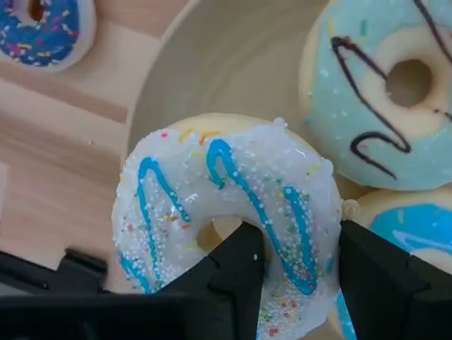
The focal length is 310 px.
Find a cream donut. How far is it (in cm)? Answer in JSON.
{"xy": [220, 192], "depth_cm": 9.0}
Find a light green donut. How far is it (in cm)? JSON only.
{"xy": [430, 86], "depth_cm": 11.7}
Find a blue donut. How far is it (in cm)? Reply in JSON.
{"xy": [444, 254], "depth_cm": 11.7}
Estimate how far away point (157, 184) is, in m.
0.092
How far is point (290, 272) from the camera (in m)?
0.091
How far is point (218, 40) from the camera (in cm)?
12.4
